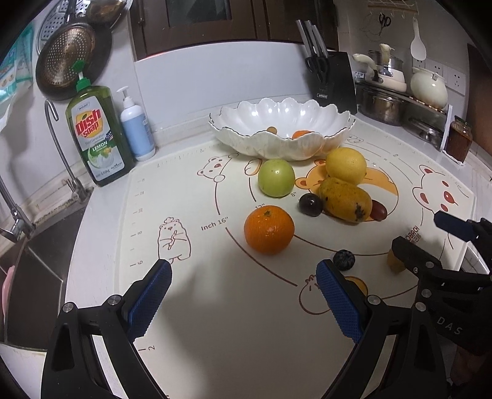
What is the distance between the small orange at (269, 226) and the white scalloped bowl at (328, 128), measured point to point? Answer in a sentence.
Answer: In the real scene, the small orange at (269, 226) and the white scalloped bowl at (328, 128) are separated by 32.0 centimetres, point to point.
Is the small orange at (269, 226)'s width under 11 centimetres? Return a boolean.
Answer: true
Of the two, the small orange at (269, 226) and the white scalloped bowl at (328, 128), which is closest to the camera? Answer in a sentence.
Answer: Between the white scalloped bowl at (328, 128) and the small orange at (269, 226), the nearer to the camera turns out to be the small orange.
